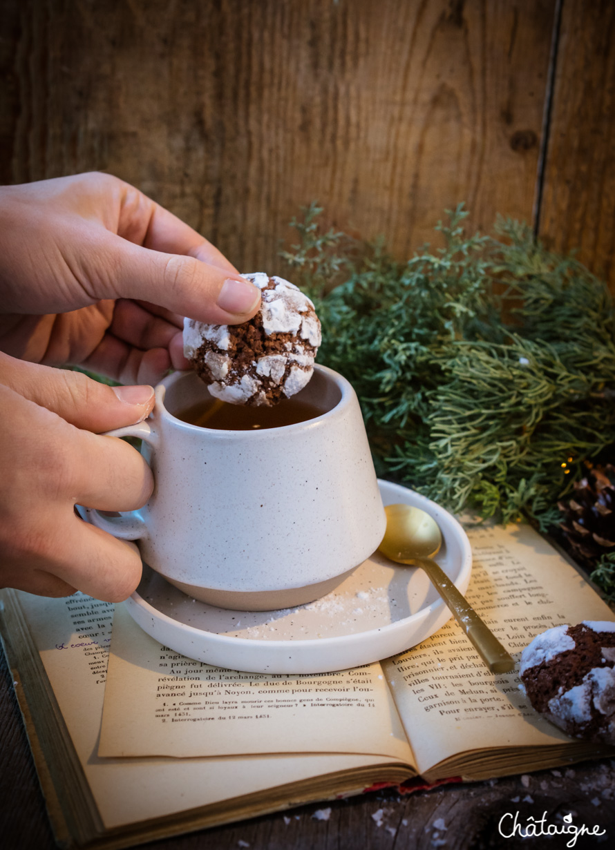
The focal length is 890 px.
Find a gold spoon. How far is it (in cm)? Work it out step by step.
Location: (419, 552)
Endpoints: (389, 505), (506, 672)
Size in pixels = √((506 - 389)² + (672 - 505)²) = 204 px
True size ≈ 9.2 cm
Distance from the camera = focal length × true size / size in pixels = 890 × 9.2 / 204 = 40.1 cm
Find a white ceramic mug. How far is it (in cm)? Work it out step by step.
Location: (255, 498)
Endpoints: (87, 511), (378, 490)
Size in pixels = √((378 - 87)² + (511 - 490)²) = 292 px
True size ≈ 11.4 cm
Distance from the camera = focal length × true size / size in pixels = 890 × 11.4 / 292 = 34.7 cm
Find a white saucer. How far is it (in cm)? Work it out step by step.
Location: (319, 624)
Endpoints: (155, 639), (467, 581)
Size in pixels = √((467 - 155)² + (639 - 581)²) = 317 px
True size ≈ 13.0 cm
Distance from the camera = focal length × true size / size in pixels = 890 × 13.0 / 317 = 36.5 cm
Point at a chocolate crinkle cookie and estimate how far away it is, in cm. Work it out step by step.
Location: (258, 346)
Endpoints: (202, 379), (315, 313)
Size in pixels = √((315 - 202)² + (379 - 313)²) = 131 px
True size ≈ 5.3 cm
Distance from the camera = focal length × true size / size in pixels = 890 × 5.3 / 131 = 36.0 cm
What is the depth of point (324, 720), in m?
0.328
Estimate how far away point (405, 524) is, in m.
0.406
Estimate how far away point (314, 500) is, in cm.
34.7
